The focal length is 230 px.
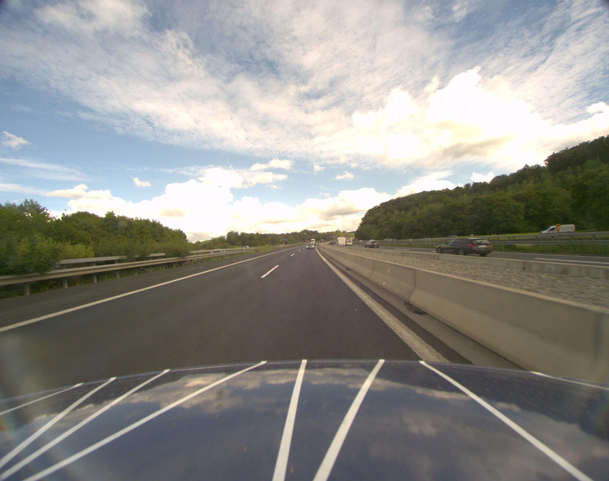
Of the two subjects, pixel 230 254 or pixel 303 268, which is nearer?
pixel 303 268

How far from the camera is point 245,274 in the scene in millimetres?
12759

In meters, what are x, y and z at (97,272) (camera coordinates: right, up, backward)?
(-9.99, -1.52, -11.00)

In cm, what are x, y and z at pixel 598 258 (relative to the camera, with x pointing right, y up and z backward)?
(1813, -114, -1406)

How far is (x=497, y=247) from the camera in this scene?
1430 centimetres

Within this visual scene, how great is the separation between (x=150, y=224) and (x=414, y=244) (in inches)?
2707

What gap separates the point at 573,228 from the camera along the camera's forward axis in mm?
52601

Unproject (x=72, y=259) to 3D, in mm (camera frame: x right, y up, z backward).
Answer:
(-10456, -870, -10286)

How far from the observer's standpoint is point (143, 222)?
61462 millimetres

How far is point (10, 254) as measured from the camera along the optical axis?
7573mm

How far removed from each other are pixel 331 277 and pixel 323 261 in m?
8.59

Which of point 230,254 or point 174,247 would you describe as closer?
point 174,247

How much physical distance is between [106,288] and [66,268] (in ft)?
8.54

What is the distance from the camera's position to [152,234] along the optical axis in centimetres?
6729

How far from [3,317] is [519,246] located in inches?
889

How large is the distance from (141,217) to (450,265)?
72.3 m

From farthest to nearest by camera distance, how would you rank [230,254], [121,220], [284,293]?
[121,220], [230,254], [284,293]

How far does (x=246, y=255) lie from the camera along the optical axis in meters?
32.7

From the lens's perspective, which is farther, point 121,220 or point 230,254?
point 121,220

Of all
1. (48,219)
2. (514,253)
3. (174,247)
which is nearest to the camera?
(514,253)

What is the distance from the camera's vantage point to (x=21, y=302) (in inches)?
290

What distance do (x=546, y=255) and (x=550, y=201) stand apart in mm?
86604

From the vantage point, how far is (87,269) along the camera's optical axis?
11.2 m
